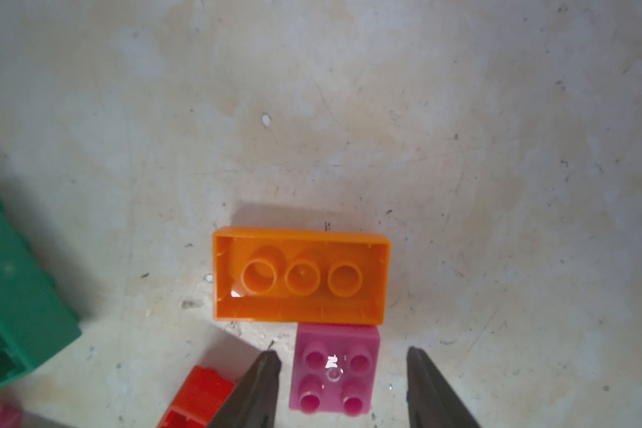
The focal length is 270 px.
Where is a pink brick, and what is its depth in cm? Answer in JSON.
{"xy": [338, 350], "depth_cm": 10.0}
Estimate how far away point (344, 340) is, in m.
0.10
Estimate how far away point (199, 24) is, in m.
0.10
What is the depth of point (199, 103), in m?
0.10
